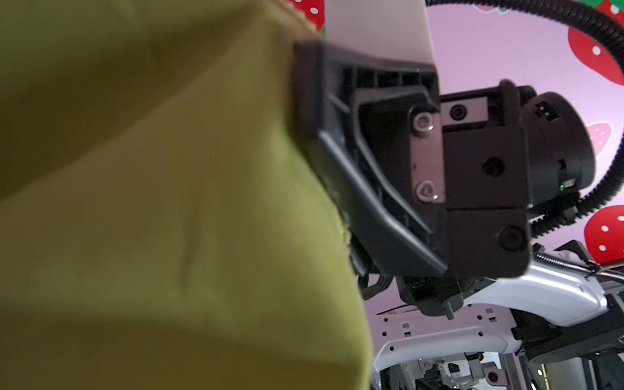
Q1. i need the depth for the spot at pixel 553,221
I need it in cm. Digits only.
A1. 17.6

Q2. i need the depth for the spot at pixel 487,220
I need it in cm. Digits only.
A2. 10.3

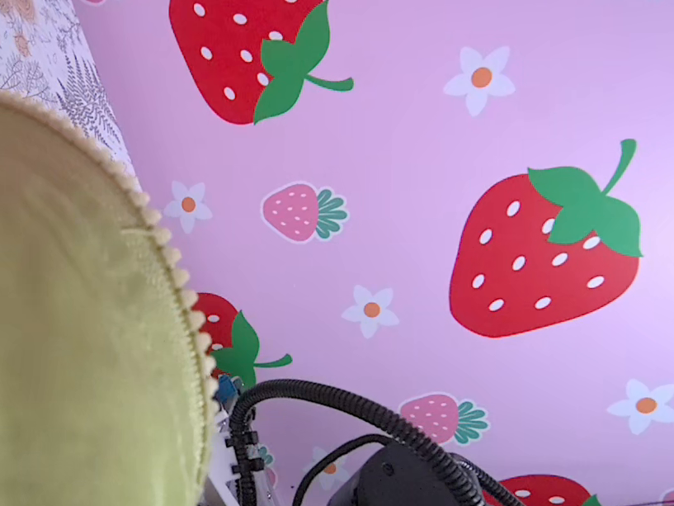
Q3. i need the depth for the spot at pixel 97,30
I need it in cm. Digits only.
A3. 64.2

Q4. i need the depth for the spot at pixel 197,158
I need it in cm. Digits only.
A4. 67.6

